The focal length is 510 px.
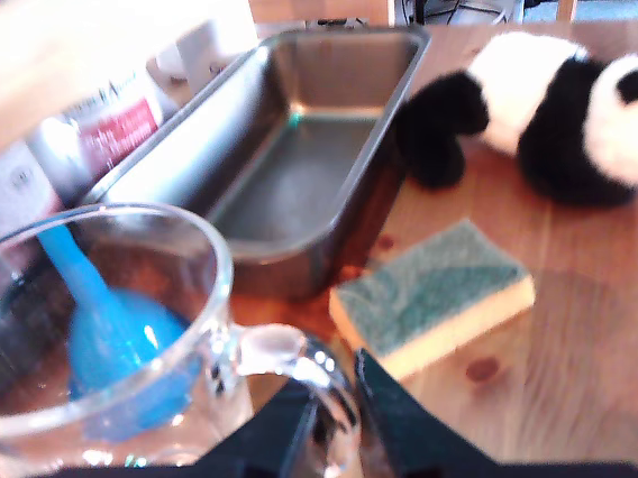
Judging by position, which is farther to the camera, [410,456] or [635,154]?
[635,154]

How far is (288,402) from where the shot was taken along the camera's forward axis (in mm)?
100

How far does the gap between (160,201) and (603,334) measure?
0.871 feet

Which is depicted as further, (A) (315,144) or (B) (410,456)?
(A) (315,144)

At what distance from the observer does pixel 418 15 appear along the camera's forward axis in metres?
1.089

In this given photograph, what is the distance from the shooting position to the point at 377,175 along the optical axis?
34.4 centimetres

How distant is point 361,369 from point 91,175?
0.252m

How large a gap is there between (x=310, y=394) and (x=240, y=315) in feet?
0.634

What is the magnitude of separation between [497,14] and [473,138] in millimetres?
1250

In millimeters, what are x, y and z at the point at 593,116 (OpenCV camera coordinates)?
(154, -69, 287)

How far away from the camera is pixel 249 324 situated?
0.938 ft

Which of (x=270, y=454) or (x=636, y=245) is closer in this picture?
(x=270, y=454)

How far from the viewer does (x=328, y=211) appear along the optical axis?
0.247 m

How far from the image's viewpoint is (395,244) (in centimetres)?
31.7

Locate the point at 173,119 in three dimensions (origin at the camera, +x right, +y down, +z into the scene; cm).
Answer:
(-9.9, -8.2, 35.4)

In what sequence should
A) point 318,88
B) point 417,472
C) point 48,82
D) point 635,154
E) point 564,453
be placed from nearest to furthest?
point 417,472 → point 564,453 → point 48,82 → point 635,154 → point 318,88

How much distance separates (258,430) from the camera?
0.293 feet

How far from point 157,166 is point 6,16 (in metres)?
0.130

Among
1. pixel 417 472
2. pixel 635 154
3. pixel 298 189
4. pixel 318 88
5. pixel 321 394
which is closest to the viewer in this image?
pixel 417 472

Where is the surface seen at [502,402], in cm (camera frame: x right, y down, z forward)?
(8.2, 7.4, 22.5)

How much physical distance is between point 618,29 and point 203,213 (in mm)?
427

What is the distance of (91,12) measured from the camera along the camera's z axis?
11.66 inches

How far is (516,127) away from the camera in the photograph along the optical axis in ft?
1.066
